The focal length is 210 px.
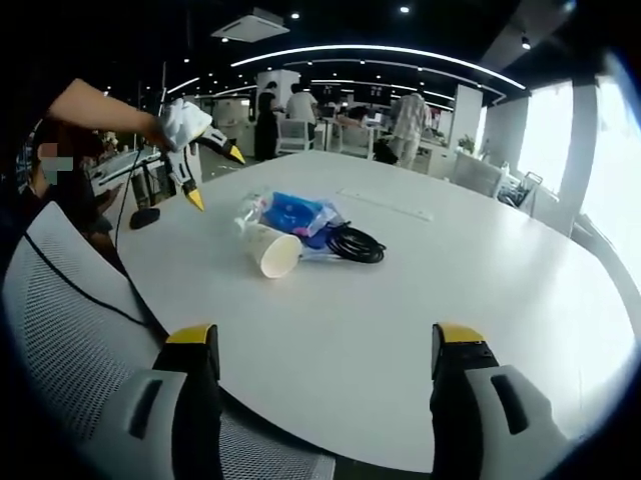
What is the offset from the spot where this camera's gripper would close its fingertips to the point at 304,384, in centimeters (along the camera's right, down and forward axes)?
(-3.1, 10.3, 5.9)

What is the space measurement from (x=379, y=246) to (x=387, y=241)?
57 mm

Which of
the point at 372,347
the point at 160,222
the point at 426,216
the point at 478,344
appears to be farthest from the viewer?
the point at 426,216

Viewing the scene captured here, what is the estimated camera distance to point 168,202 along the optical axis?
52.7cm

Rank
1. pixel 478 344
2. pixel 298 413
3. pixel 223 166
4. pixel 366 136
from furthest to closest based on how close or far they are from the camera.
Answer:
pixel 223 166 > pixel 366 136 > pixel 298 413 > pixel 478 344

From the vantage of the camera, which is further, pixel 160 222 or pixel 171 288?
pixel 160 222

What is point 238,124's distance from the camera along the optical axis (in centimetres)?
439.0

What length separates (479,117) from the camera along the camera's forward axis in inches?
136.40

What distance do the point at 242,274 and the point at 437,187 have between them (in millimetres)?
864

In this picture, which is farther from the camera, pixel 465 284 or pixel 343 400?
pixel 465 284

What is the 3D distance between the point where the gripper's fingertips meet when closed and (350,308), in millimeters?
164

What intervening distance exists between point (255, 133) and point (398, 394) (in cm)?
409.9

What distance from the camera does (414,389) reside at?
179 mm

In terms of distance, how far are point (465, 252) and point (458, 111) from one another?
210.07 inches

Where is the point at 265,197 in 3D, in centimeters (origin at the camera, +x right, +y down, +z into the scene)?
(-13.0, -8.9, 46.1)

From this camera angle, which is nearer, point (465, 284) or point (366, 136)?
point (465, 284)

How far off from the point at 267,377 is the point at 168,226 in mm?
433

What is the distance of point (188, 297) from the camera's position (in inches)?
10.42

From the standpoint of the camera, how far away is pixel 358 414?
15.8cm

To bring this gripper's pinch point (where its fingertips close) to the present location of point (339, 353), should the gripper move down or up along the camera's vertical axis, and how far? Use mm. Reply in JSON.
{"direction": "down", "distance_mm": 82}

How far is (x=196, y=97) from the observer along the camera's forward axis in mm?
4313

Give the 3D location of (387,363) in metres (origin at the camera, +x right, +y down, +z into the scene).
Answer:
(0.075, 0.150, 0.211)

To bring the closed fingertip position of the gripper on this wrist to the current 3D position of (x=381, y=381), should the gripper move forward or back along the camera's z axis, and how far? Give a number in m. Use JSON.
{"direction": "forward", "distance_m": 0.064}

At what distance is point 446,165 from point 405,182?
7.452 ft

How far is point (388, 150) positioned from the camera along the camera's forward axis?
245.2 centimetres

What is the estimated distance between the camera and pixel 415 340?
23.8cm

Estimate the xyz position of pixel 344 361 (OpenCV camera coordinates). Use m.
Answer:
(0.023, 0.144, 0.214)
